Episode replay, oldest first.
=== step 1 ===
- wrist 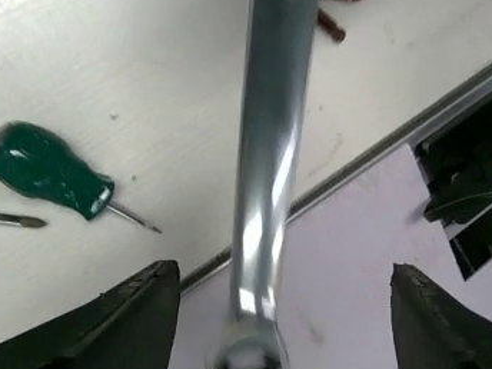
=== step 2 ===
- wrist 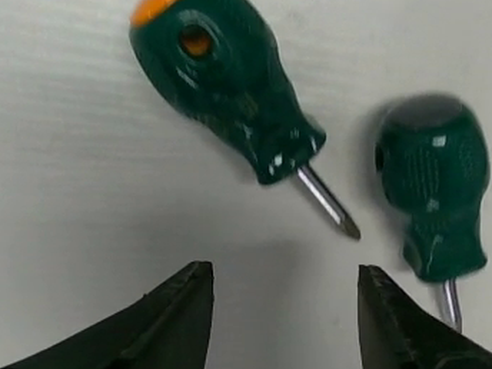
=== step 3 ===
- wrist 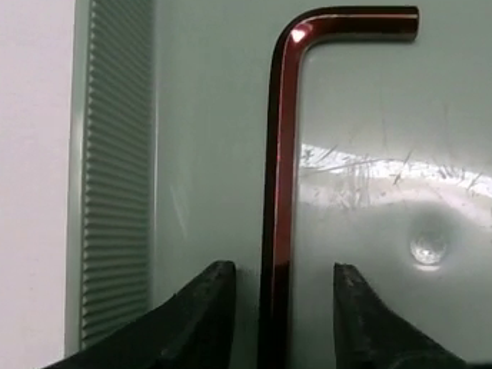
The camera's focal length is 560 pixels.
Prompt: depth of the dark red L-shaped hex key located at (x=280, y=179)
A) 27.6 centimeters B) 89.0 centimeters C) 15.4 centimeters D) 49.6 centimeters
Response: C

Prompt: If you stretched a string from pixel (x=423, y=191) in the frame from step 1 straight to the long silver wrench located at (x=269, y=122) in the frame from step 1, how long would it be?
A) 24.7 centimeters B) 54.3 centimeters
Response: A

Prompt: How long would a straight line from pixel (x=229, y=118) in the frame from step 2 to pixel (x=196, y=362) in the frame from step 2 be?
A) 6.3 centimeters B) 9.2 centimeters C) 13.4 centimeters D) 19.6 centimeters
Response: A

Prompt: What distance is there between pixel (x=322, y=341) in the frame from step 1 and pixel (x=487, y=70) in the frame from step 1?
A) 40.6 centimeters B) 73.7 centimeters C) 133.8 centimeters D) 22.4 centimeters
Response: D

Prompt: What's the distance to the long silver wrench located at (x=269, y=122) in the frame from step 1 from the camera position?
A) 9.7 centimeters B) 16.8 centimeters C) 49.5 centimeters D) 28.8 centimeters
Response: B

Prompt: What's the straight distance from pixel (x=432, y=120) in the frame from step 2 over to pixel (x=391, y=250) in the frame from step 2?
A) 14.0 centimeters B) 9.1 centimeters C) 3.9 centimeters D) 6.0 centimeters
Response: D

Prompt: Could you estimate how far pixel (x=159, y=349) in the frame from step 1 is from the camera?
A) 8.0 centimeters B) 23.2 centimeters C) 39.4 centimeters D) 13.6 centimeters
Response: D

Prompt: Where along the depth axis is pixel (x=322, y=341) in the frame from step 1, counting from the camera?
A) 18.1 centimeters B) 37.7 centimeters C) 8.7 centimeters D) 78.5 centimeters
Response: B

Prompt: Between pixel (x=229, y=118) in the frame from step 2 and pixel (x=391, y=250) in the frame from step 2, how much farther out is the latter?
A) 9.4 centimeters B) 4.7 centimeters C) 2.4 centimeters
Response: B

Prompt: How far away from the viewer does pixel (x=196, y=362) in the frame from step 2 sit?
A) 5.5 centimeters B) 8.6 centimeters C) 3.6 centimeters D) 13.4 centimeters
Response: D

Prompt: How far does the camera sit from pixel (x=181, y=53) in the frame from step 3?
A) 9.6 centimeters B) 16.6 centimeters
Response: B

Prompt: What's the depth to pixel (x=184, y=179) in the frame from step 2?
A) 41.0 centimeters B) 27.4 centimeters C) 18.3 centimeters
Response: C

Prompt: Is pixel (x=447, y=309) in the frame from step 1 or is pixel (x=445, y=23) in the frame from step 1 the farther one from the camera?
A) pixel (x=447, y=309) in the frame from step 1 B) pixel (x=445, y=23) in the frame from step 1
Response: B

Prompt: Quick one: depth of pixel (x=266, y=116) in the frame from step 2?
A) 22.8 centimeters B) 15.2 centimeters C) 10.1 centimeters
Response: B

